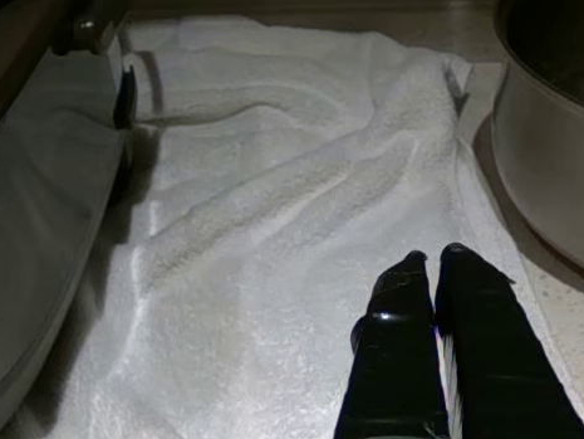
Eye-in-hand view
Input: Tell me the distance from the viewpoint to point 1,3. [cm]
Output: Roughly 36.5 centimetres from the viewpoint.
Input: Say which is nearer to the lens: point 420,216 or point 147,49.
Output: Point 420,216 is closer to the camera.
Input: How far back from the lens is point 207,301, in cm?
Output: Around 44.6 centimetres.
